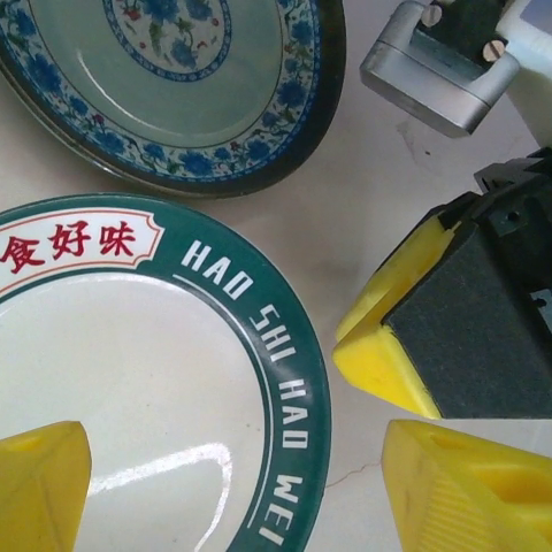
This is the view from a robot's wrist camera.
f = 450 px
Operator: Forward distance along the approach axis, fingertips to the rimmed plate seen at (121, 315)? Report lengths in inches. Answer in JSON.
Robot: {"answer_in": 2.7}
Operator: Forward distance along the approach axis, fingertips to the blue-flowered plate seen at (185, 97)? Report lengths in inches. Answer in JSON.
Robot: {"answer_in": 4.7}
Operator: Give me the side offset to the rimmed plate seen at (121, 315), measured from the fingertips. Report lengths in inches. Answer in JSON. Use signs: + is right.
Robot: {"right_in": -1.6}
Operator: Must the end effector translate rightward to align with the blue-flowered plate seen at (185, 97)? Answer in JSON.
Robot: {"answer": false}
